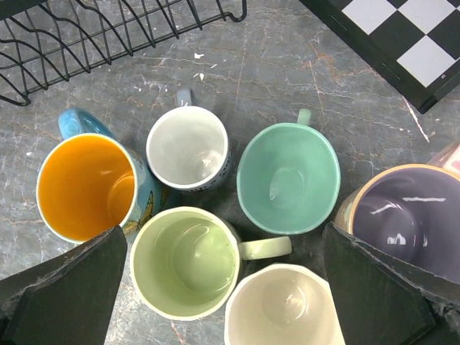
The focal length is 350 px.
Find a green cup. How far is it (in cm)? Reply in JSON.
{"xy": [289, 167], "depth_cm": 34.6}
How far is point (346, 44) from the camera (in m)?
0.362
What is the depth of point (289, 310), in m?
0.242
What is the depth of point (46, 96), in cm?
41.3
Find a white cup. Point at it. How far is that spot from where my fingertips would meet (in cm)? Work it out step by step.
Where the fingertips would meet: at (222, 234), depth ≈ 15.0 cm
White cup: at (186, 147), depth ≈ 31.4 cm
Ahead = object depth − fingertip depth = 31.4 − 15.0 = 16.4 cm
Right of the fingertips ≈ -3.4 cm
Down from the fingertips ≈ -6.0 cm
Straight-line distance = √(ahead² + right² + down²) = √(16.4² + (-3.4)² + (-6.0)²) = 17.8 cm
